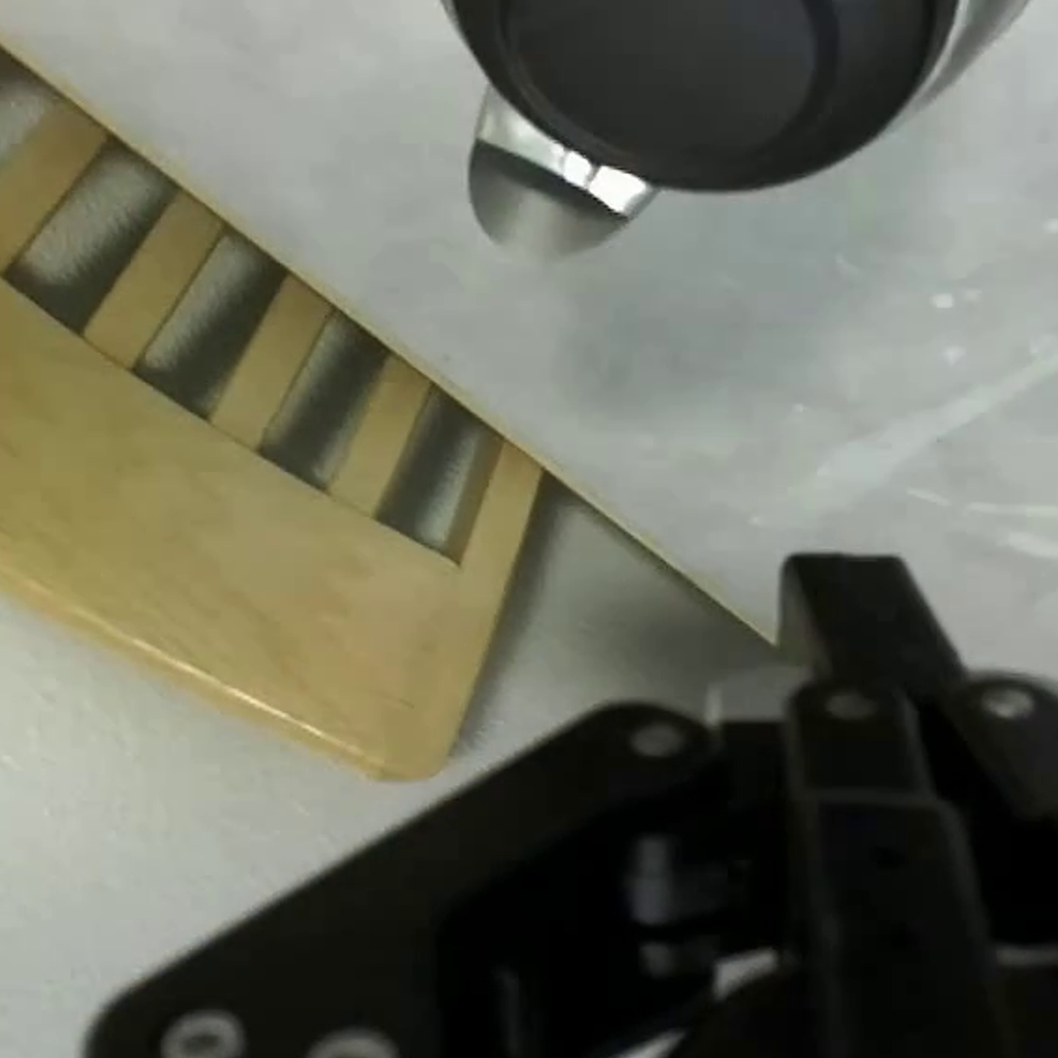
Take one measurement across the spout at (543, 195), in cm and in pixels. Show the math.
Real span ≈ 3.4 cm
Edge pixels: (471, 151), (610, 236)
Span in pixels = √((610 - 471)² + (236 - 151)²) = 163 px
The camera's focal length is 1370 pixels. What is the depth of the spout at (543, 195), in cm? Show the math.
Depth = focal length · real span / span in pixels = 1370 · 3.4 / 163 = 28.6 cm
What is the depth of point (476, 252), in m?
0.57
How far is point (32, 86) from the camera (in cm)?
58.4
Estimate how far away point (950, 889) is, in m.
0.09
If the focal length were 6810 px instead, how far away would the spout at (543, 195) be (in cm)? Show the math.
Depth = focal length · real span / span in pixels = 6810 · 3.4 / 163 = 142.0 cm
